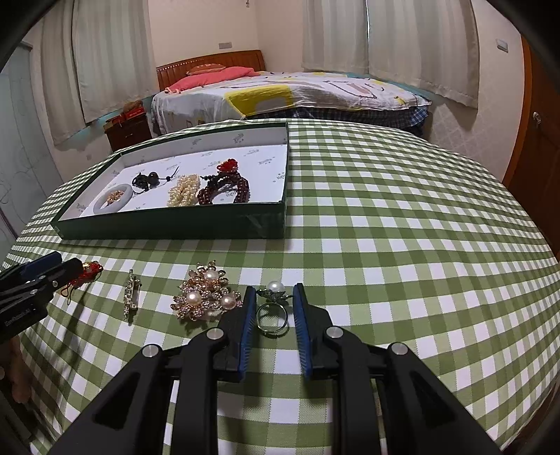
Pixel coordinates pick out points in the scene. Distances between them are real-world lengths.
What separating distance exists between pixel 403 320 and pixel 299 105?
0.678 meters

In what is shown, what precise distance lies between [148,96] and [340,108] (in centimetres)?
215.5

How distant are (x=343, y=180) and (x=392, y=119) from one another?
1.031m

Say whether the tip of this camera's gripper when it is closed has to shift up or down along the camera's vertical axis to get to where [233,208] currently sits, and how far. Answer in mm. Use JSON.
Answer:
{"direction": "up", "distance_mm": 59}

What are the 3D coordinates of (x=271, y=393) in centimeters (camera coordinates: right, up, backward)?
(0.0, -8.0, -9.1)

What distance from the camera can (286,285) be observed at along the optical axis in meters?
0.140

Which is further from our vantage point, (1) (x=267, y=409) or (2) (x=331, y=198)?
(2) (x=331, y=198)

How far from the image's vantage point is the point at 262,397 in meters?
0.090

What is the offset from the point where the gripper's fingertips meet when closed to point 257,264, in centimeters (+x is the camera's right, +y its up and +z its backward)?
(-1.2, 1.9, -2.5)

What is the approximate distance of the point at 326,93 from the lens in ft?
2.048

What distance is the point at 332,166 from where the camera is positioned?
0.828 feet

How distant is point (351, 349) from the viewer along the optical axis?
0.066m

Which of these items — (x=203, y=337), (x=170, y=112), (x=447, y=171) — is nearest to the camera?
(x=203, y=337)

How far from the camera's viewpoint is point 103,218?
0.163 m

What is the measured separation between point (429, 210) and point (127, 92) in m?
2.662

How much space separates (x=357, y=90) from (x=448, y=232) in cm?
98.0

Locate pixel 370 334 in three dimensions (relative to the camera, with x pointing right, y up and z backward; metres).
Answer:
(0.058, -0.056, -0.109)

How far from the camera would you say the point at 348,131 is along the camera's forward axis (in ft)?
1.113

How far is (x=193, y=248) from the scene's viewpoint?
17.0 centimetres

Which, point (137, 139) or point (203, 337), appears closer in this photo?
point (203, 337)

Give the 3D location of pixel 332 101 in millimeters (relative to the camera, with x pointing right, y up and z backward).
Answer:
(220, 513, -651)

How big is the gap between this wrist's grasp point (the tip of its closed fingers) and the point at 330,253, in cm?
5.6

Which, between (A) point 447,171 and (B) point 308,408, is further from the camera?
(A) point 447,171

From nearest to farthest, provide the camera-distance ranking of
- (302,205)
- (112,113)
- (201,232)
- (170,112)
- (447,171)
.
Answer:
(201,232) → (302,205) → (447,171) → (170,112) → (112,113)

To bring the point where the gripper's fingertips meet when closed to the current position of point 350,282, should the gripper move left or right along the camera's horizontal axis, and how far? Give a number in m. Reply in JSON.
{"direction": "right", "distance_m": 0.052}

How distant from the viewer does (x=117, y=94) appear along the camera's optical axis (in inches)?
55.74

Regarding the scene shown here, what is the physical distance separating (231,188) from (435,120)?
64.82 inches
